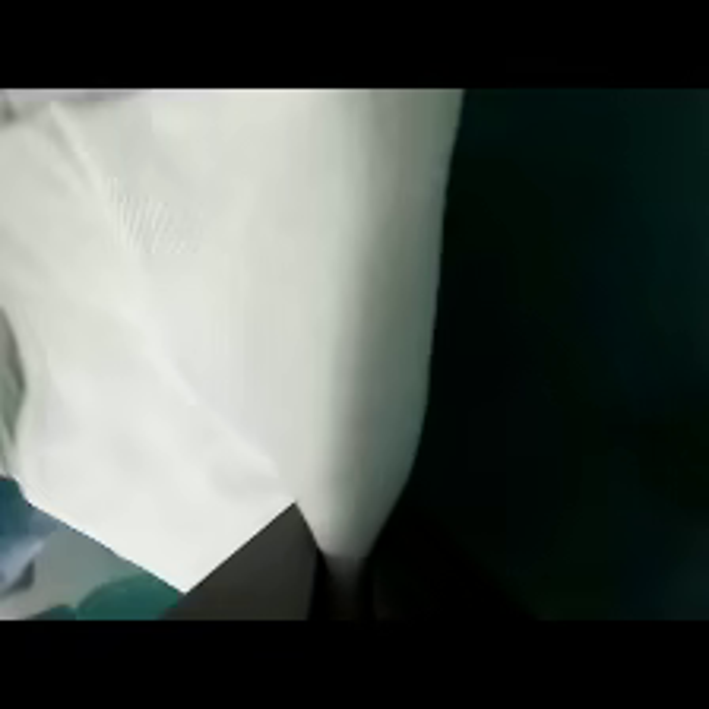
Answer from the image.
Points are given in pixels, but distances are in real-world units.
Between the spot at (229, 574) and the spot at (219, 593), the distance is 0.5 centimeters.
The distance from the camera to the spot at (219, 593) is 11.2 centimeters.
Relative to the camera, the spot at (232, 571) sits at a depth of 11.8 centimeters.
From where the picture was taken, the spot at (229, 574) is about 11.7 centimeters away.
